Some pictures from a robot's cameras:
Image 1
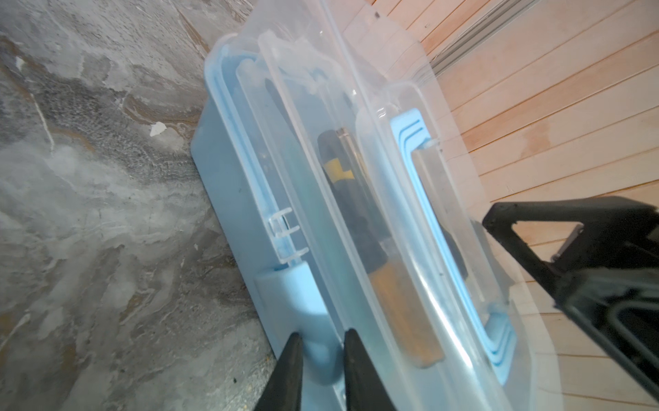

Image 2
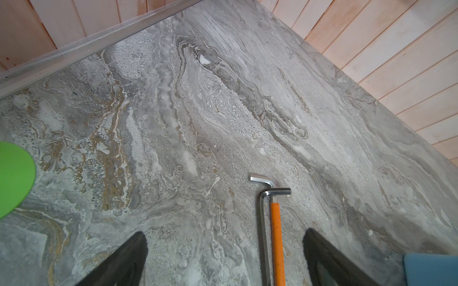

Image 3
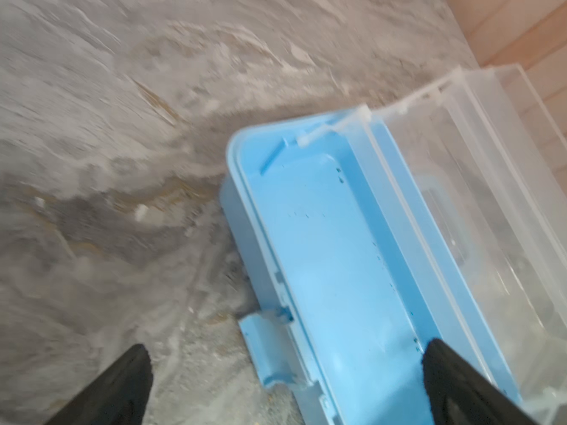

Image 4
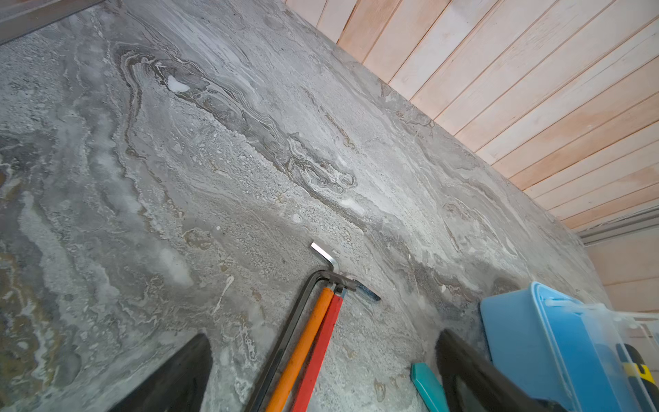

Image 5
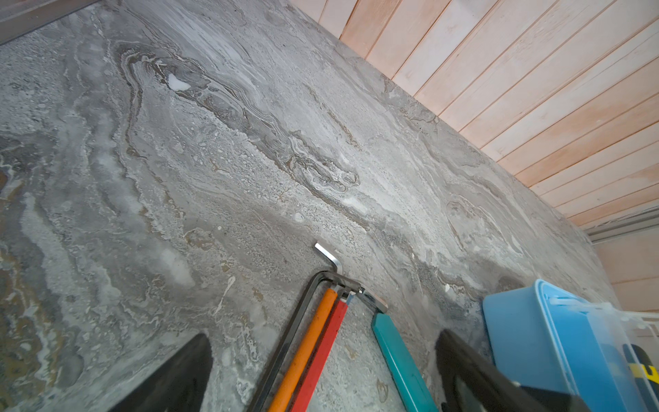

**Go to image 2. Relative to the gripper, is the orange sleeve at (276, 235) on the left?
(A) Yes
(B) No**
(B)

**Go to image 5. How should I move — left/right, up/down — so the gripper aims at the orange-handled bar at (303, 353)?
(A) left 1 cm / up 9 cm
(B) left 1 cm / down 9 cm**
(B)

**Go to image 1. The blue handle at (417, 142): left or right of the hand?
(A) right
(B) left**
(A)

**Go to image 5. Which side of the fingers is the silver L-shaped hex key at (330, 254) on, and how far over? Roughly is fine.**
Right 1 cm.

